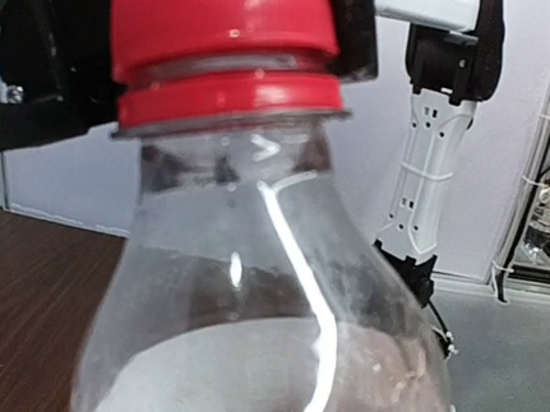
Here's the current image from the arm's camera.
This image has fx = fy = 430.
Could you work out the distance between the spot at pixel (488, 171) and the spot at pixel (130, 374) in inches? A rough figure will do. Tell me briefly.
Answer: Somewhere around 29 in.
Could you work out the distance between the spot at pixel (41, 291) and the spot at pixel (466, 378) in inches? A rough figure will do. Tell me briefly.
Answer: Somewhere around 24 in.
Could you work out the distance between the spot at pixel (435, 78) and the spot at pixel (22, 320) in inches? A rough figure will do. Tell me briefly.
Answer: Somewhere around 23 in.
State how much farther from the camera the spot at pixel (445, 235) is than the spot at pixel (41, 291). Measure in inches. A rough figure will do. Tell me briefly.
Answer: By about 7 in.
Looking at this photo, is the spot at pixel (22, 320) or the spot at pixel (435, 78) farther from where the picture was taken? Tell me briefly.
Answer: Farther: the spot at pixel (22, 320)
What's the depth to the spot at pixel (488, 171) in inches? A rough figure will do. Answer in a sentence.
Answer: The spot at pixel (488, 171) sits about 27 in away.
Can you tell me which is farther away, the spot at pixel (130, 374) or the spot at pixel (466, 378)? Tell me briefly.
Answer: The spot at pixel (466, 378), I'd say.
